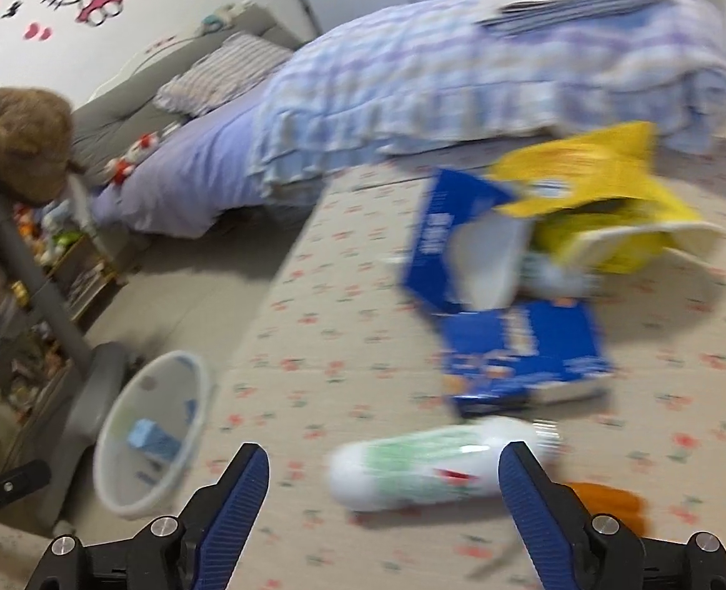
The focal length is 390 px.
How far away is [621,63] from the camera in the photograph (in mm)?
258

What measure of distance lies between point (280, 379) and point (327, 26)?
2914 mm

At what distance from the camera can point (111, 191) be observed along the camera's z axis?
123.8 centimetres

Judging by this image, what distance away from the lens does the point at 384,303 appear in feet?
0.991

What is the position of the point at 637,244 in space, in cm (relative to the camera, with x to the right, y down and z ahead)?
(18.7, -4.2, 21.5)

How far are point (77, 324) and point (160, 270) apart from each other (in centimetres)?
51.9

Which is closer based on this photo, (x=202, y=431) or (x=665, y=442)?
(x=665, y=442)

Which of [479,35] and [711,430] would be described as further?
[479,35]

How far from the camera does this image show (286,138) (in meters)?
0.514

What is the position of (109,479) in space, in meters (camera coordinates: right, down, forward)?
(-0.276, 0.184, 0.311)

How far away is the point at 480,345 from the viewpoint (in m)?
0.211

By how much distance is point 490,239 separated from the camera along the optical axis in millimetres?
223

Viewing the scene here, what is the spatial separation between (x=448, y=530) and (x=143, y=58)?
2.274 m

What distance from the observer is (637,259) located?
222mm

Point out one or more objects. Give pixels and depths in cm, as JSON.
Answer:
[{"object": "open blue tissue box", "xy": [458, 247], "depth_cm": 23.2}, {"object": "green label", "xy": [428, 460], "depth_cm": 16.6}]

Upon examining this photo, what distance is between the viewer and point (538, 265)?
0.223 meters

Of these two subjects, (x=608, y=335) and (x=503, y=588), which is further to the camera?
(x=608, y=335)

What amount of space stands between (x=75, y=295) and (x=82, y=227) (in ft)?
0.989
